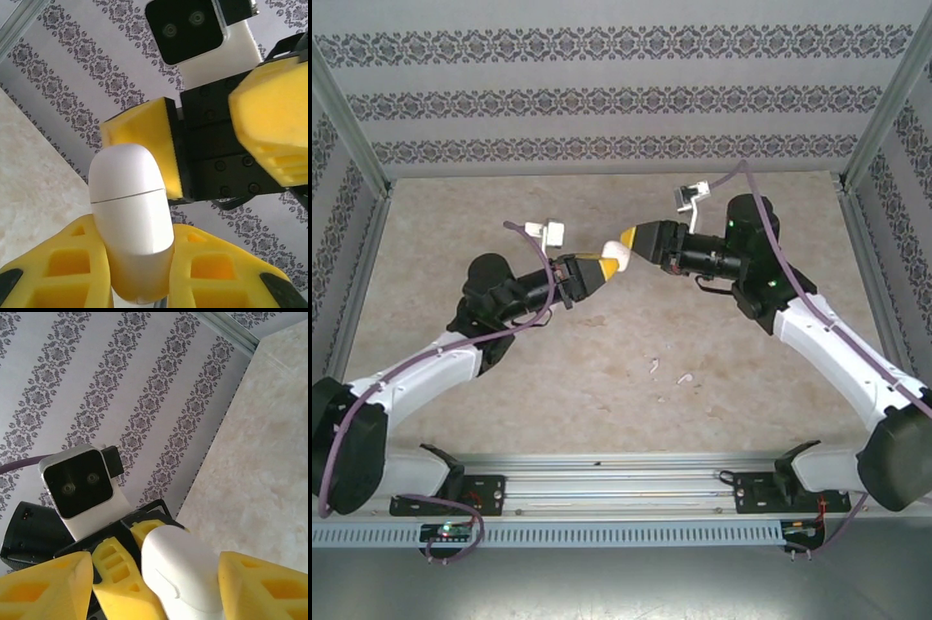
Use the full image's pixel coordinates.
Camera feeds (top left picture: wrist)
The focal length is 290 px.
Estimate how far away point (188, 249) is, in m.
0.073
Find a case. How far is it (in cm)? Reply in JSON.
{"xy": [129, 213], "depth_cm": 7.3}
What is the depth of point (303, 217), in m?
0.672
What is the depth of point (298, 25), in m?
0.614
